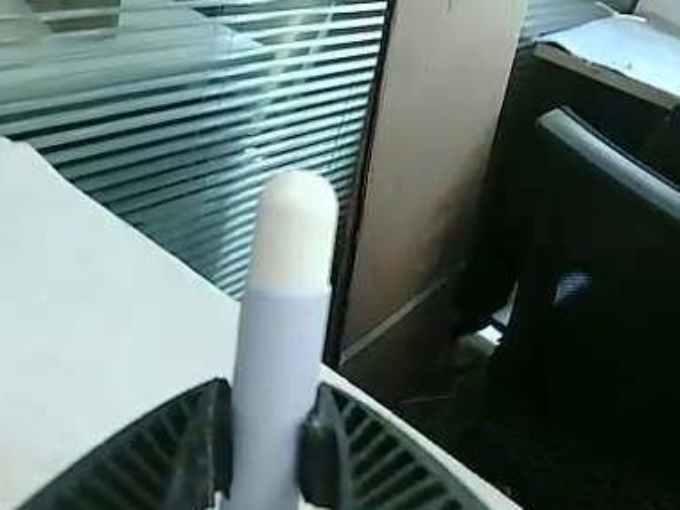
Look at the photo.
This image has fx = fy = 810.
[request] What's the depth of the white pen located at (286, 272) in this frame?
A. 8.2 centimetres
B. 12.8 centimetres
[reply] B
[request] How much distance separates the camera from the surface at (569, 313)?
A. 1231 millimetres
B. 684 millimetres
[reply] B
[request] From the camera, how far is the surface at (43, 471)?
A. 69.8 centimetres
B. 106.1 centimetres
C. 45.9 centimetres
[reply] C
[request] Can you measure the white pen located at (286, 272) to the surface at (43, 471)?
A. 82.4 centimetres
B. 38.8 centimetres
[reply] B
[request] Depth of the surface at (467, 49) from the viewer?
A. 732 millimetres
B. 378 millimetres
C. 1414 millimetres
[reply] C
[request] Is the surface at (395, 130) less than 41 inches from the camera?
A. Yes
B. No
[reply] B
